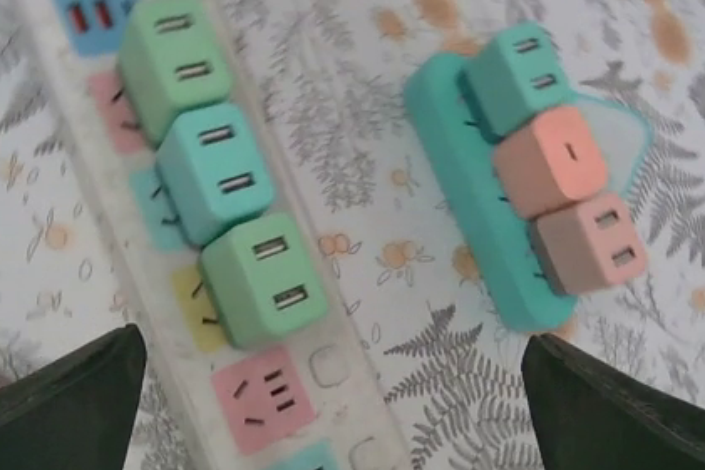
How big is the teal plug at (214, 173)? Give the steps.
Real size ~ 4.1 cm
Edge pixels: (187, 111), (236, 223)
Size in the image = sqrt((236 - 187)**2 + (223 - 111)**2) = 122 px
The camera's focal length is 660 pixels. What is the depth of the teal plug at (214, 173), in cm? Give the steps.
Distance from the camera = focal length * real size / size in the image = 660 * 4.1 / 122 = 22.2 cm
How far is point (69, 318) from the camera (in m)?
0.262
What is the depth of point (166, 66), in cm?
22.2
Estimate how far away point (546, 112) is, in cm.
29.4
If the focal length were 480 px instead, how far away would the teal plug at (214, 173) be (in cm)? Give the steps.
Distance from the camera = focal length * real size / size in the image = 480 * 4.1 / 122 = 16.1 cm
